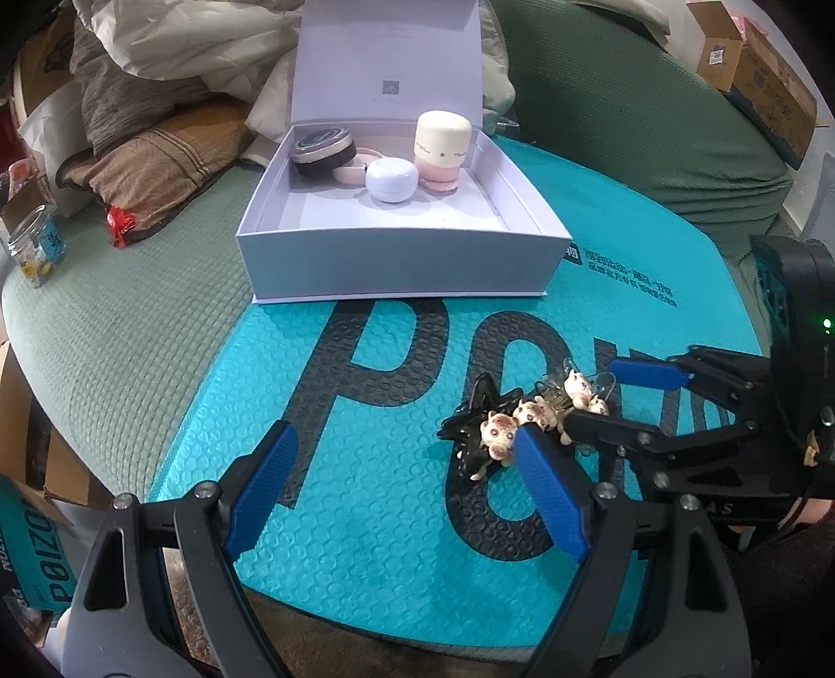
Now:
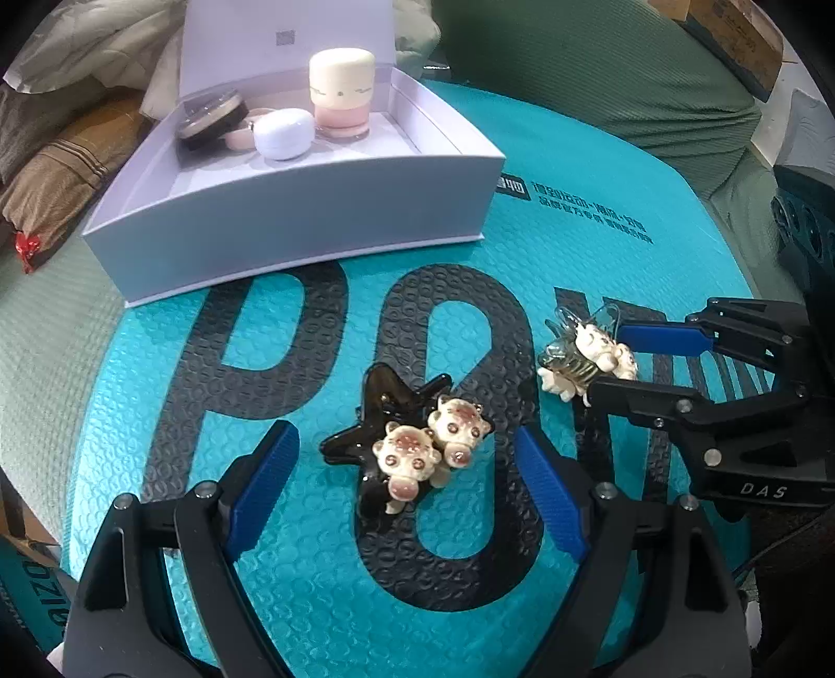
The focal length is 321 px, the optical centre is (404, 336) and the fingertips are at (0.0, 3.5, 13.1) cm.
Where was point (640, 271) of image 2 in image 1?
[662, 330]
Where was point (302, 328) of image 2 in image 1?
[415, 345]
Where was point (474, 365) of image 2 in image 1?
[533, 387]
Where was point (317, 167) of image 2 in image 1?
[432, 229]
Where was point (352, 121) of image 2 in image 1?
[446, 178]
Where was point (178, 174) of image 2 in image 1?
[289, 193]
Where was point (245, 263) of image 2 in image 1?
[372, 289]
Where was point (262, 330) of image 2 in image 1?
[384, 341]
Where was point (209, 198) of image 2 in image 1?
[344, 235]
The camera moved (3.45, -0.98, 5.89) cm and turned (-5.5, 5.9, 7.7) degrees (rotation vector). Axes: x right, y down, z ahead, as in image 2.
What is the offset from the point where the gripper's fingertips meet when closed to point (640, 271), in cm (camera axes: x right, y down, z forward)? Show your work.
Match in image 1: (662, 330)
Lens distortion: too large to triangulate
Depth by eye ≈ 20.3 cm
Right of the camera ≈ 19.0 cm
Down from the camera ≈ -5.2 cm
From the fingertips = (right, down, depth) − fingertips = (19.0, -5.2, 20.3) − (0.0, 3.5, 13.1) = (19.0, -8.7, 7.2) cm
Between the fingers? no
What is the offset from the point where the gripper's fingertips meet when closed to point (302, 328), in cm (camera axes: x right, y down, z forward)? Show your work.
Match in image 1: (415, 345)
Lens distortion: small
Corrected for the turn = (415, 345) rotated by (5.5, -5.9, -7.7) degrees = (381, 315)
Shift in x = 381 − 302 = 79 px
Pixels from centre = 381 − 404 = -23 px
Depth = (focal length × move right − pixels from centre × move ahead) / shift = (321 × 3.45 − (-23) × 5.89) / 79 = (1107.45 − (-135.47)) / 79 = 1242.92 / 79 = 15.7 cm
Right of the camera ≈ -5.2 cm
Down from the camera ≈ -0.4 cm
From the fingertips = (right, down, depth) − fingertips = (-5.2, -0.4, 15.7) − (0.0, 3.5, 13.1) = (-5.2, -3.9, 2.6) cm
Between the fingers? no
